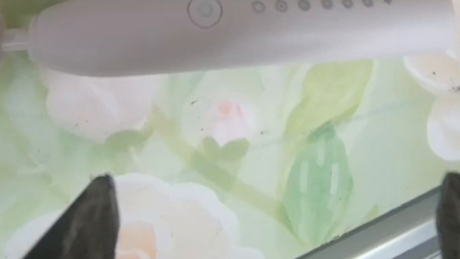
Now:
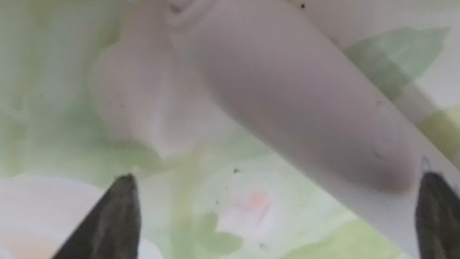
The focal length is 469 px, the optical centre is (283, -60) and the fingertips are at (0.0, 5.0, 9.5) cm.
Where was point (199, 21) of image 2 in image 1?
[39, 49]
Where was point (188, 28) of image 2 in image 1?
[40, 57]
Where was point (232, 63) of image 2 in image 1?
[76, 49]
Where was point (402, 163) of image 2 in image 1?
[230, 21]
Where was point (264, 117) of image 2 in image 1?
[138, 64]
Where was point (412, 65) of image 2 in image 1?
out of view
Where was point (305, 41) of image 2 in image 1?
[115, 5]
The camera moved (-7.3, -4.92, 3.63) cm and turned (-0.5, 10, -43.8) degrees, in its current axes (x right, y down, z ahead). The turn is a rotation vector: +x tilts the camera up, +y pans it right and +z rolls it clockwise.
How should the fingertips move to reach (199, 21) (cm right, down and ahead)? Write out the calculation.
Same point in image 1: (39, 49)
Lens distortion: small
Corrected for the turn = (39, 49) rotated by (0.5, -10, 43.8) degrees = (-77, -198)
Parallax in x = -77 - 199 = -276 px
Pixels from centre = -77 - 283 = -360 px
Depth = (focal length * move right - pixels from centre * move ahead) / parallax = (469 * (-7.3) - (-360) * 3.63) / (-276) = (-3423.7 - (-1306.8)) / (-276) = -2116.9 / (-276) = 7.7 cm
Right of the camera = (x - centre x) * depth / focal length = (199 - 283) * 7.7 / 469 = -1.4 cm
Down from the camera = (y - centre y) * depth / focal length = (21 - (-60)) * 7.7 / 469 = 1.3 cm
Offset = (right, down, depth) - fingertips = (-1.4, 1.3, 7.7) - (0.0, 5.0, 9.5) = (-1.4, -3.7, -1.8) cm
Would closing now pinch that exact spot? no
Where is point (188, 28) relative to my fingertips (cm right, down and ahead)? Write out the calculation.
Same point in image 1: (40, 57)
Lens distortion: small
Corrected for the turn = (40, 57) rotated by (0.5, -10, 43.8) degrees = (-83, -191)
Parallax in x = -83 - 188 = -271 px
Pixels from centre = -83 - 283 = -366 px
Depth = (focal length * move right - pixels from centre * move ahead) / parallax = (469 * (-7.3) - (-366) * 3.63) / (-271) = (-3423.7 - (-1328.58)) / (-271) = -2095.12 / (-271) = 7.7 cm
Right of the camera = (x - centre x) * depth / focal length = (188 - 283) * 7.7 / 469 = -1.6 cm
Down from the camera = (y - centre y) * depth / focal length = (28 - (-60)) * 7.7 / 469 = 1.4 cm
Offset = (right, down, depth) - fingertips = (-1.6, 1.4, 7.7) - (0.0, 5.0, 9.5) = (-1.6, -3.6, -1.8) cm
Would closing now pinch that exact spot? no
